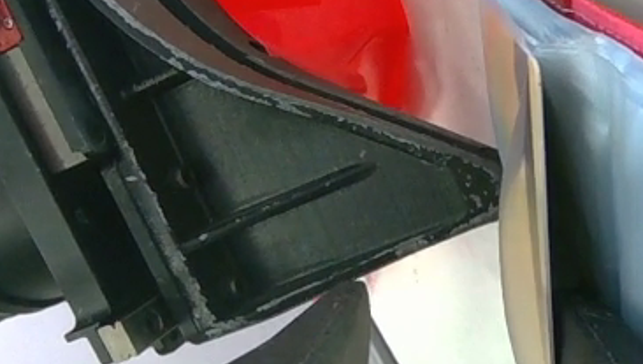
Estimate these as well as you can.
<question>How far away does the spot at [571, 292] sit from the point where this was shot? A rough figure will do.</question>
<answer>130 mm</answer>
<question>Estimate how far from the lens the spot at [231, 182] is. A rough figure will do.</question>
<answer>200 mm</answer>
<question>What distance is the spot at [440, 303] from the camera at? A rough figure will do.</question>
<answer>341 mm</answer>
